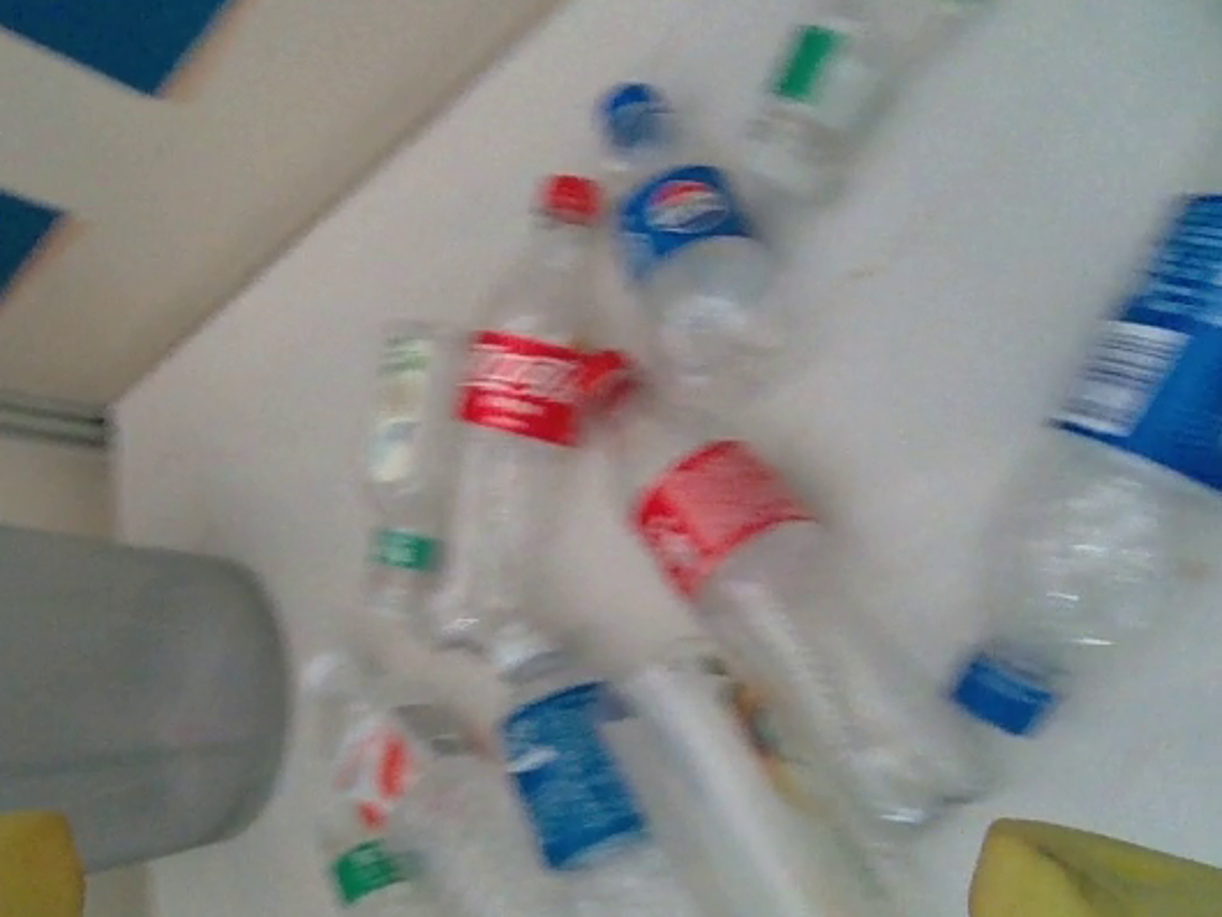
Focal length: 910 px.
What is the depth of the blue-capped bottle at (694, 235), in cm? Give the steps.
Real size ≈ 5.7 cm
Endpoints: (621, 259), (751, 217)
Size in pixels = √((751 - 621)² + (259 - 217)²) = 137 px
Distance from the camera = focal length · real size / size in pixels = 910 · 5.7 / 137 = 37.9 cm
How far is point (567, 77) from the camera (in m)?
0.502
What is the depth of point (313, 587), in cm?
61.5
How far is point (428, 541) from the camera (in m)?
0.492
